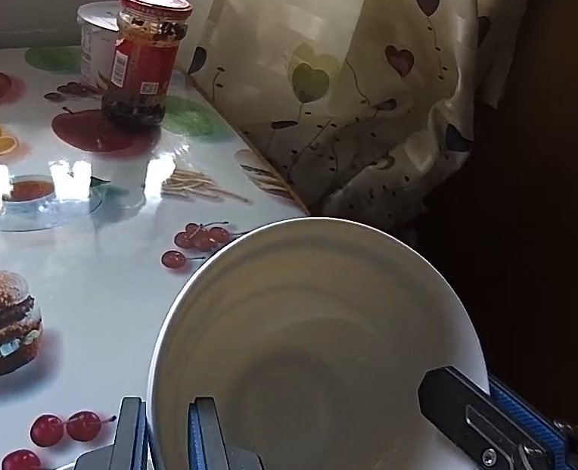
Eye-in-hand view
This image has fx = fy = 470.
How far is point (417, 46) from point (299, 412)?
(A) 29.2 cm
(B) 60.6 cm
B

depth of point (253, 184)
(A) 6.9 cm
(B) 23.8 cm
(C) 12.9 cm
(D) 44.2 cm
D

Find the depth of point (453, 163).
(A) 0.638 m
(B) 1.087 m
A

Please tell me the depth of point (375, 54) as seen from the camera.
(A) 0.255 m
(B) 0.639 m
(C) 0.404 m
B

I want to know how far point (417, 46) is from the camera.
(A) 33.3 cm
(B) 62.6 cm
B

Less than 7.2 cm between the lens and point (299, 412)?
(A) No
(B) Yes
A

